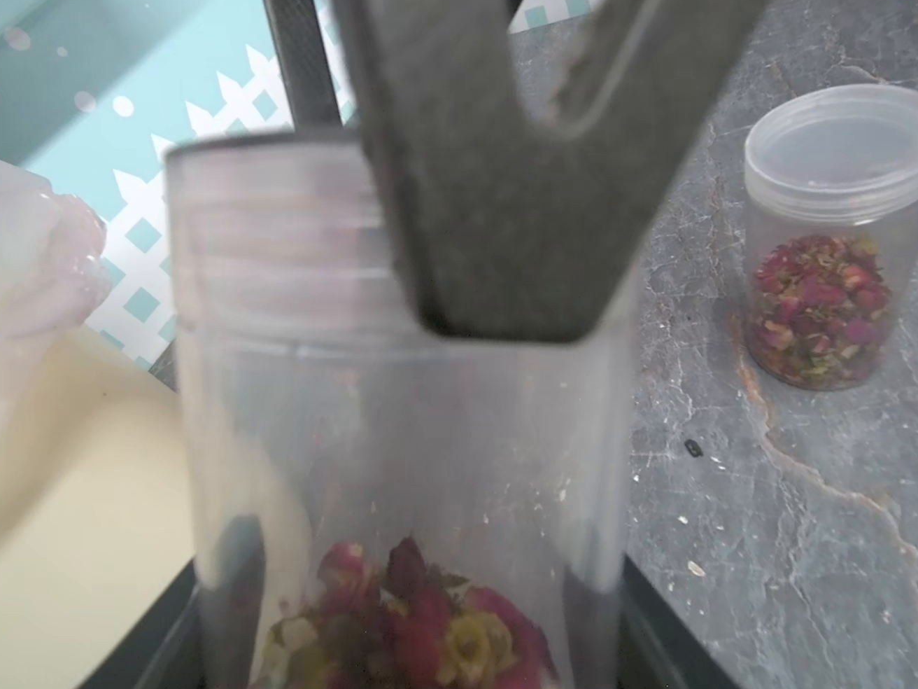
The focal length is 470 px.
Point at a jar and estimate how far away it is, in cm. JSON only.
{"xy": [846, 152], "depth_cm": 16.1}
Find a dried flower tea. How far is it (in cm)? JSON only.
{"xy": [818, 330], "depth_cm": 20.0}
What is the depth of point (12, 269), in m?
0.127
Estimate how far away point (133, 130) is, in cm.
55.4
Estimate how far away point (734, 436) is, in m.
0.227
